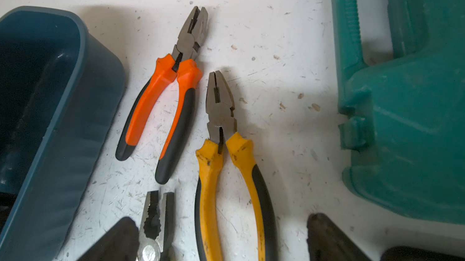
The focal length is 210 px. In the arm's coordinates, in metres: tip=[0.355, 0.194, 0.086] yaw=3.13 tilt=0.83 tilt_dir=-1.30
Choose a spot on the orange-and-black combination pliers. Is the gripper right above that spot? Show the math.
Orange-and-black combination pliers: pixel (177, 64)
Going straight down, the gripper lands at: (248, 211)
Offset right in the image ≈ -0.064 m
Offset up in the image ≈ 0.126 m
Image right, in the arm's axes = (cos(yaw), sin(yaw)) = (cos(3.13), sin(3.13)) = (-1.000, 0.012)
Image up, in the arm's axes = (-sin(yaw), cos(yaw)) = (-0.012, -1.000)
Move = offset right · image right + offset up · image up = -0.064 · (-1.000, 0.012) + 0.126 · (-0.012, -1.000) = (0.062, -0.127) m
Goal = tip + move = (0.355, 0.194) + (0.062, -0.127) = (0.417, 0.067) m
Distance to move = √(0.062² + (-0.127)²) = 0.141 m
Lined up (within 0.02 m)? 0.141 ≥ 0.02, so no
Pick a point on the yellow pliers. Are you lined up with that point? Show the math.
Yellow pliers: pixel (219, 97)
Going straight down, the gripper lands at: (248, 211)
Offset right in the image ≈ -0.020 m
Offset up in the image ≈ 0.087 m
Image right, in the arm's axes = (cos(yaw), sin(yaw)) = (cos(3.13), sin(3.13)) = (-1.000, 0.012)
Image up, in the arm's axes = (-sin(yaw), cos(yaw)) = (-0.012, -1.000)
Move = offset right · image right + offset up · image up = -0.020 · (-1.000, 0.012) + 0.087 · (-0.012, -1.000) = (0.019, -0.087) m
Goal = tip + move = (0.355, 0.194) + (0.019, -0.087) = (0.374, 0.107) m
Distance to move = √(0.019² + (-0.087)²) = 0.089 m
Lined up (within 0.02 m)? 0.089 ≥ 0.02, so no
